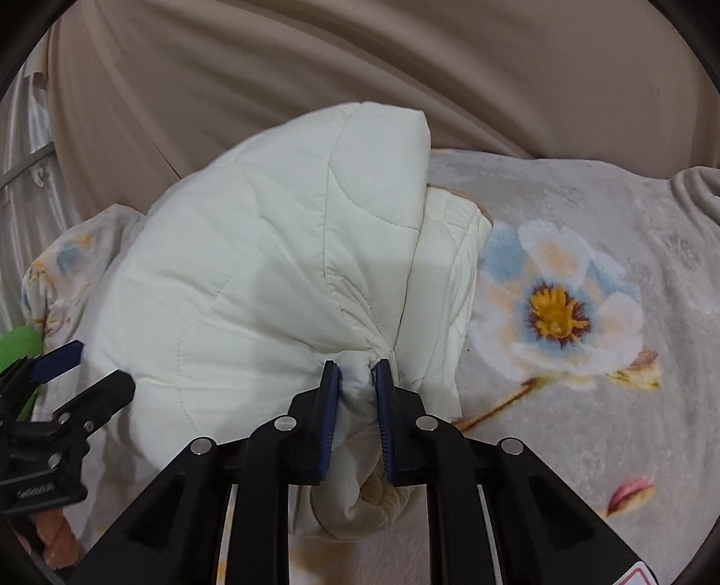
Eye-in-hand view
- Does pixel x=318, y=394 fall at a range of less than 20 cm from the camera?
Options: Yes | No
- Yes
- Does pixel x=320, y=145 fall at a range of less than 30 cm from the camera?
Options: Yes | No
- Yes
- Does pixel x=434, y=198 fall at a range of less than 7 cm from the camera?
Options: Yes | No
- No
